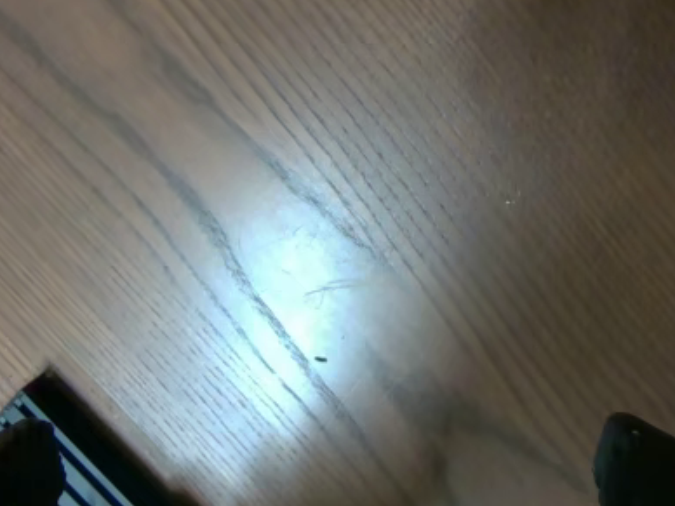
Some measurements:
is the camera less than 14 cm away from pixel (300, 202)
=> no
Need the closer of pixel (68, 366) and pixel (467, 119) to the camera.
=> pixel (467, 119)
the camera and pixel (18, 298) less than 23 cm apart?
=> no
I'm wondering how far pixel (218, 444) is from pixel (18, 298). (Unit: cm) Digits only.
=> 14.4
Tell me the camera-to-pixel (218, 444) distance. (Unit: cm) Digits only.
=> 32.1
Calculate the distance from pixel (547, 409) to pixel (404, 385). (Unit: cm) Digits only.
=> 6.7
